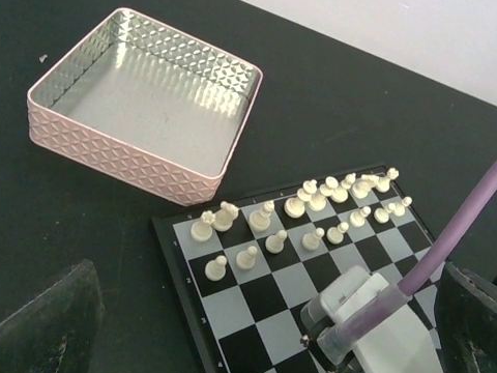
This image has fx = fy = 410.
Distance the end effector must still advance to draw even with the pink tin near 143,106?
Approx. 32.2 centimeters.
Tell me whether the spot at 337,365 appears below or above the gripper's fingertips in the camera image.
Below.
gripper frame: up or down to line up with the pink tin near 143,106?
Down.
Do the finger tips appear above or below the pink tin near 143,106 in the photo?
Below.
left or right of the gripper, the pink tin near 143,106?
Left!
